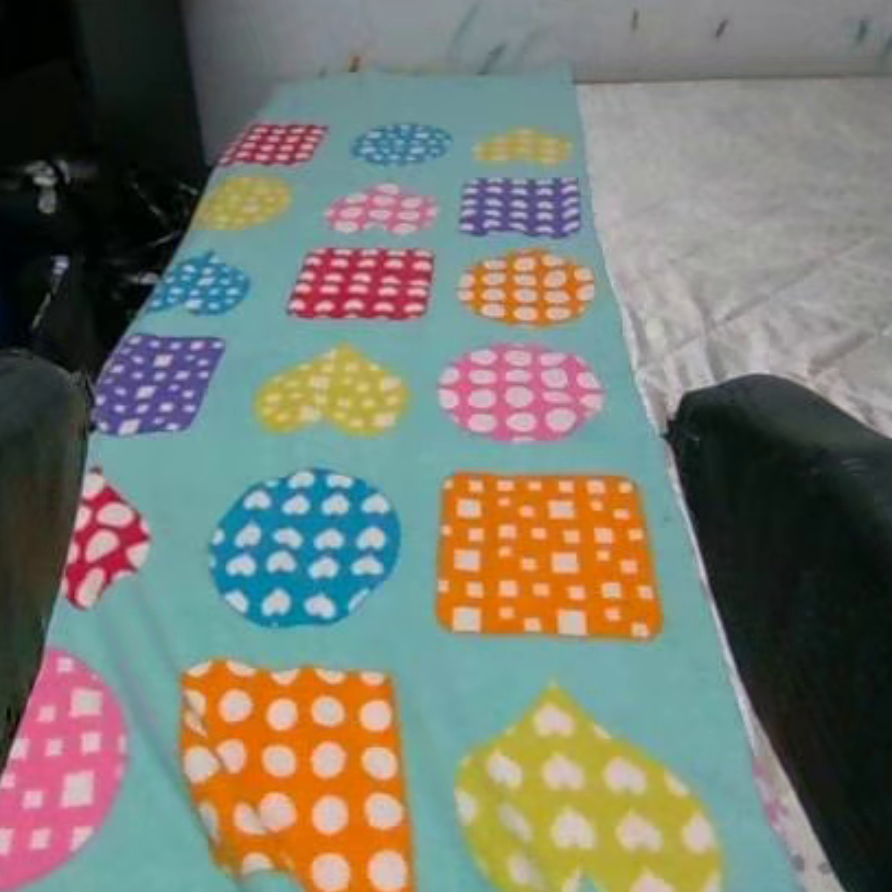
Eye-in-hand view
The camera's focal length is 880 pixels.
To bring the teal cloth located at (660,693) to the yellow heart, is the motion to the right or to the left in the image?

left

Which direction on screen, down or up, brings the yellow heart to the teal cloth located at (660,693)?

down

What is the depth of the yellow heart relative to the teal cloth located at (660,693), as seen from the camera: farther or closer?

farther

